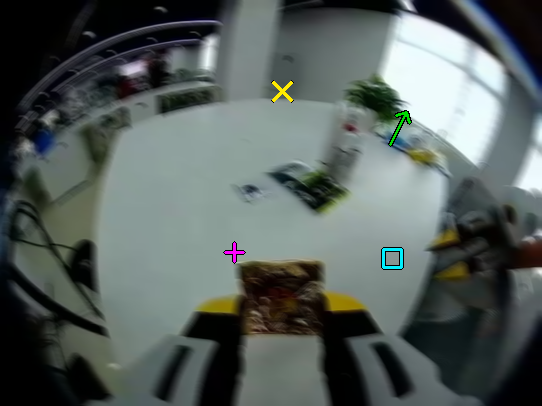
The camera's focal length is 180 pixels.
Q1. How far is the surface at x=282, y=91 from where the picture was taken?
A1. Around 275.7 centimeters

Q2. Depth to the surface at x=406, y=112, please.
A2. Around 159.1 centimeters

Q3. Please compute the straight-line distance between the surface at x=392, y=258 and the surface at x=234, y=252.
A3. Around 26.5 centimeters

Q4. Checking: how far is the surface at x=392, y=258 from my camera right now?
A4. Around 26.2 centimeters

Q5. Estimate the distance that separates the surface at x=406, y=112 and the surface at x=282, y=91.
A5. Around 220.0 centimeters

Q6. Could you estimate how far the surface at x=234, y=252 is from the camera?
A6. Around 23.3 centimeters

